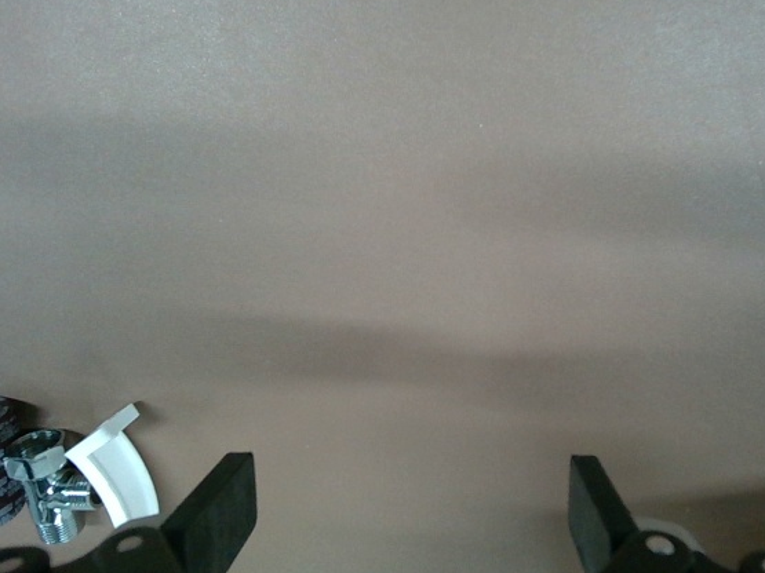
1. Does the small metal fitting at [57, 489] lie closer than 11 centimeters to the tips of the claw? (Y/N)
N
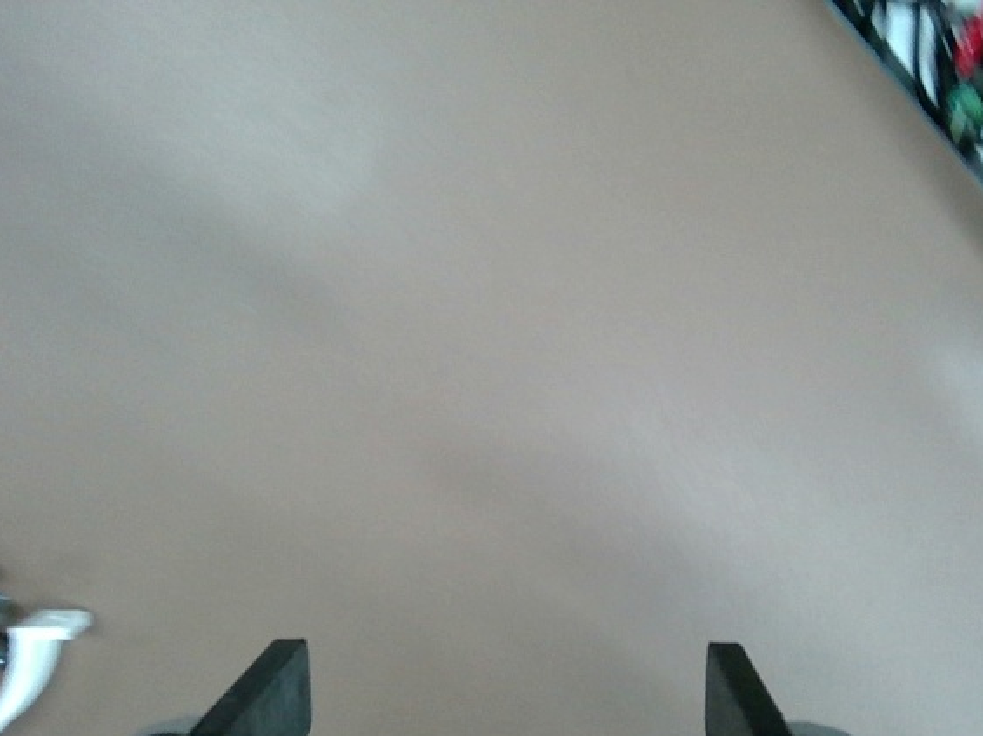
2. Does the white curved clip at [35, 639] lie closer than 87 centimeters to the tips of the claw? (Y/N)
Y
